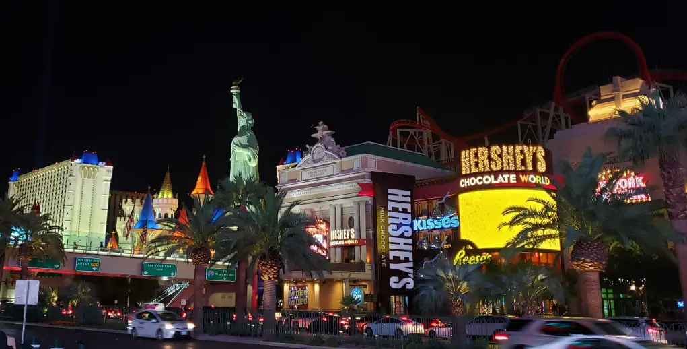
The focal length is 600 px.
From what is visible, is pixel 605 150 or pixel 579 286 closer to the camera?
pixel 579 286

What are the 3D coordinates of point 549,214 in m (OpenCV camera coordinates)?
(10.80, 2.10, 31.28)

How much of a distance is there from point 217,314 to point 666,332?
2331cm

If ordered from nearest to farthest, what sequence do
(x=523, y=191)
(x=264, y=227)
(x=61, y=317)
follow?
(x=264, y=227) → (x=61, y=317) → (x=523, y=191)

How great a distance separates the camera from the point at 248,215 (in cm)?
3344

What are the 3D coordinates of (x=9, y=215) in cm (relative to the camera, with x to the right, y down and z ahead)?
(-2496, 309, 4450)

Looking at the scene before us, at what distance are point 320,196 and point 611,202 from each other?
1615 inches

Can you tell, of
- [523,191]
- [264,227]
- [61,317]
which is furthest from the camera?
[523,191]

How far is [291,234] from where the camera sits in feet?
111

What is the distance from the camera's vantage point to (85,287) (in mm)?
63438

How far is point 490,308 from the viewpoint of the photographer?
164ft

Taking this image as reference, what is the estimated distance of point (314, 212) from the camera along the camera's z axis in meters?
66.8

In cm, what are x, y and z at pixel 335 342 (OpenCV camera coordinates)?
(-36, 753, 2675)

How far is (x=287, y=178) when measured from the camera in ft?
230

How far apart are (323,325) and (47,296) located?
122ft

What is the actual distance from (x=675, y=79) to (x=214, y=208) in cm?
5084

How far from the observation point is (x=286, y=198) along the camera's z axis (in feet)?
225

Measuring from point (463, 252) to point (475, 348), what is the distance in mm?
30289

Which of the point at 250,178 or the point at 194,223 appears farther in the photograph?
the point at 250,178

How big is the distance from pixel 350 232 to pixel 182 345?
3426cm

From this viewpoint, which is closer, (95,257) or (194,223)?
(194,223)

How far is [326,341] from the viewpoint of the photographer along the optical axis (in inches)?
1097

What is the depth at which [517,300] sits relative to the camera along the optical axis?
116 ft
